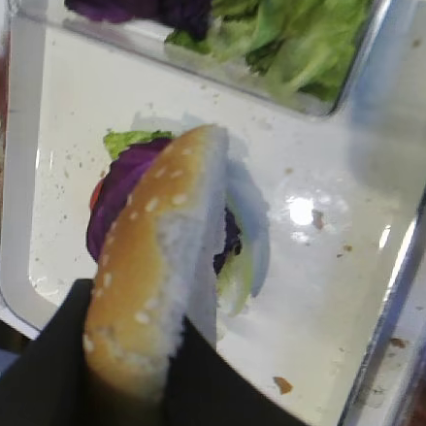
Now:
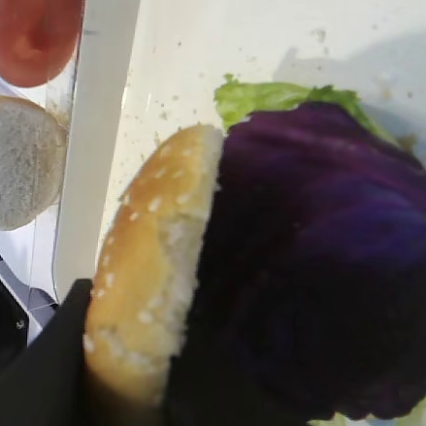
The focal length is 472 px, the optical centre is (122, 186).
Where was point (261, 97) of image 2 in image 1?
[127, 139]
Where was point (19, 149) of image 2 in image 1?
out of view
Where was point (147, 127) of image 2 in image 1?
[58, 166]
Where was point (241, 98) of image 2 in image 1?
[117, 140]
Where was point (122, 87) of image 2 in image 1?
[36, 143]
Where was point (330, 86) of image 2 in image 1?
[158, 131]
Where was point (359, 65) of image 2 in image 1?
[170, 119]
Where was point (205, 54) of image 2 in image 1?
[90, 118]
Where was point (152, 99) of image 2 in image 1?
[59, 148]
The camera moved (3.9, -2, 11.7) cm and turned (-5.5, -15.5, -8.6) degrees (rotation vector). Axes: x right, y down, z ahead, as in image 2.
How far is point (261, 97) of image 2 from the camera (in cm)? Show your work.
In image 1: (127, 139)
Lens distortion: small
With the camera's turn undone = (127, 139) rotated by (5.5, 15.5, 8.6) degrees = (270, 101)
Parallax in x = 270 − 261 = 9 px, too small to triangulate
Estimated depth ≈ 14.3 cm
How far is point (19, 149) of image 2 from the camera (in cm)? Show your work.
In image 1: out of view, so can't triangulate
Estimated depth ≈ 26.5 cm
